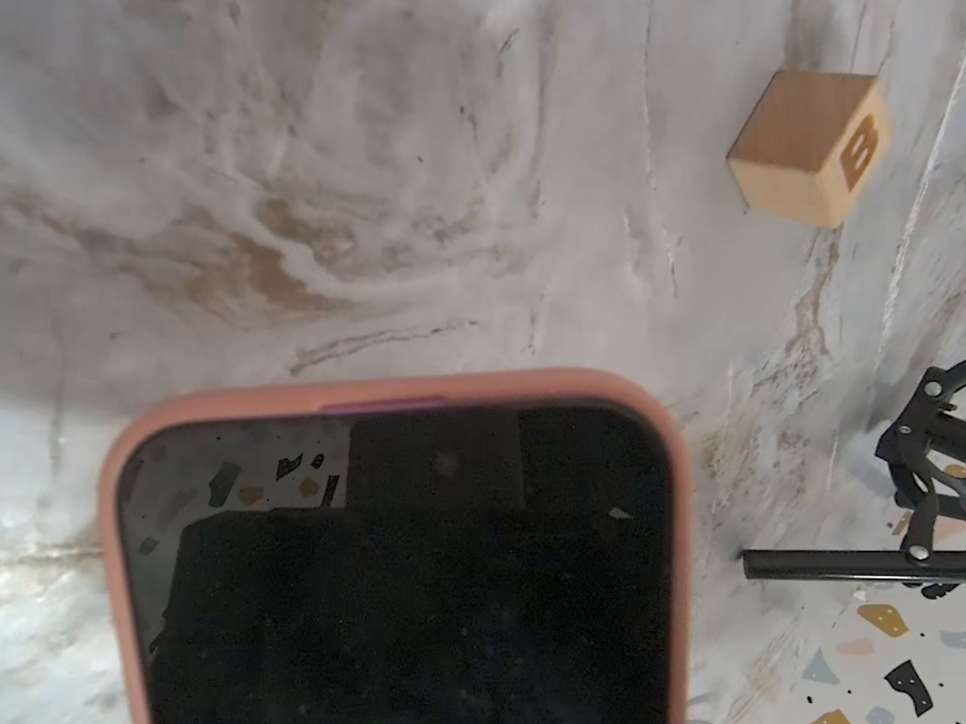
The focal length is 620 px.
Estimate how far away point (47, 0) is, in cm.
8.9
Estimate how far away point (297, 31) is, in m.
0.11
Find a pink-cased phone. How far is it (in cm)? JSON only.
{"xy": [517, 387], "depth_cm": 7.7}
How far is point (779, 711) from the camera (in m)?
0.61
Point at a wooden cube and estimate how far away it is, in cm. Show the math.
Pixel: (811, 141)
Endpoints: (755, 108), (868, 173)
Apparent size = √((868 - 755)² + (173 - 108)²) = 130 px
Physical size ≈ 3.8 cm
Distance = focal length × physical size / apparent size = 620 × 3.8 / 130 = 18.1 cm
